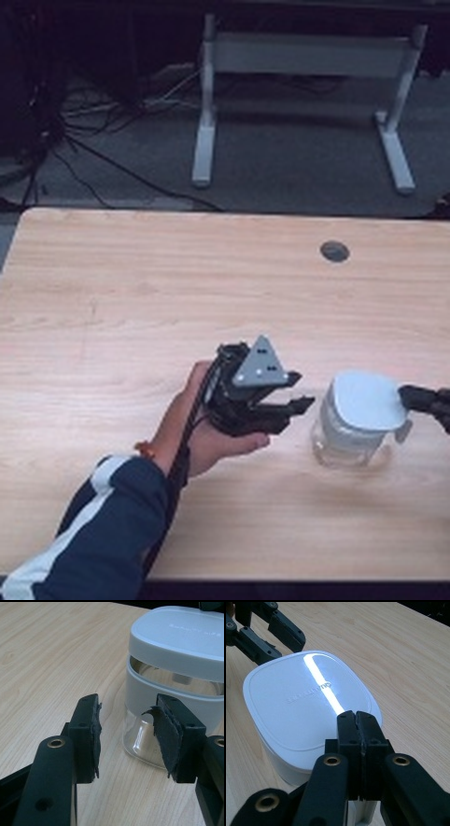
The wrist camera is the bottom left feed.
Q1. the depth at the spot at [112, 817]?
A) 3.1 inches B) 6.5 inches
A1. B) 6.5 inches

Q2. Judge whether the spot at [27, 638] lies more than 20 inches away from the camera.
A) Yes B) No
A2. B) No

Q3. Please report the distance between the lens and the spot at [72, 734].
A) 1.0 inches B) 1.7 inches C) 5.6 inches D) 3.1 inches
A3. D) 3.1 inches

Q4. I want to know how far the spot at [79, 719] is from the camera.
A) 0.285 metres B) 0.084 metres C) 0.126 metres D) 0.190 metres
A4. B) 0.084 metres

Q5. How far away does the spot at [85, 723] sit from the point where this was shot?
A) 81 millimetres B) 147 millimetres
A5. A) 81 millimetres

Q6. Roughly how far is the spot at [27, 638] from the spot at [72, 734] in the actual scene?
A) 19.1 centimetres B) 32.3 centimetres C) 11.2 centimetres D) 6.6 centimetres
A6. B) 32.3 centimetres

